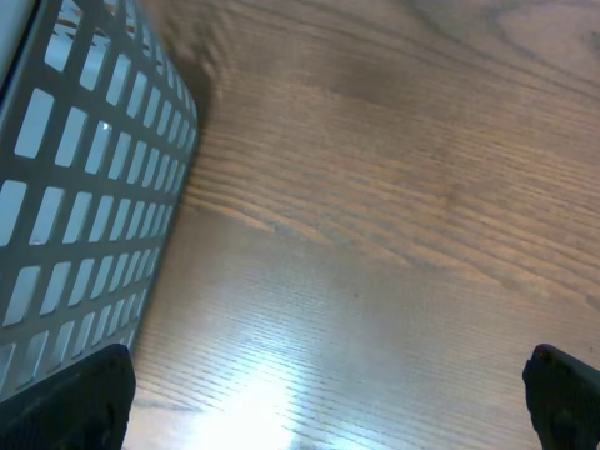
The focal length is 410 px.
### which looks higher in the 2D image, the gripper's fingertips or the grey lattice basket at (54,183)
In the 2D image, the grey lattice basket at (54,183) appears higher than the gripper's fingertips.

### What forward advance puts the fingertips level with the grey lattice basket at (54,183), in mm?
About 99 millimetres, forward only.

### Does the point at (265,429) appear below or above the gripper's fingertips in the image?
The point at (265,429) appears below the gripper's fingertips in the image.

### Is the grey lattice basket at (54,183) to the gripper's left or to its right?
left

